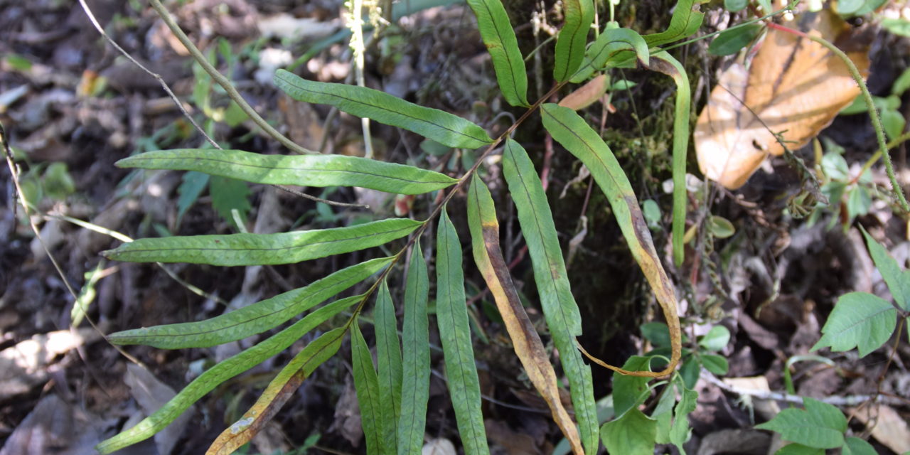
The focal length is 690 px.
1. What is the length of the narrow lance-shaped leaflet at 296,170 at its widest or tallest, whichever is longer? Tell me briefly.
9.9 centimeters end to end.
2. What is the depth value of the twig at 797,397? Tell me briefly.
Approximately 27.5 centimeters.
3. How wide is the dead leaf fragment at 775,99, so I know how far to open the claw? Tell me briefly.
Looks like 4.0 centimeters.
4. Between the narrow lance-shaped leaflet at 296,170 and the dead leaf fragment at 775,99, which is nearer the lens? Answer in a sentence.
I'd say the narrow lance-shaped leaflet.
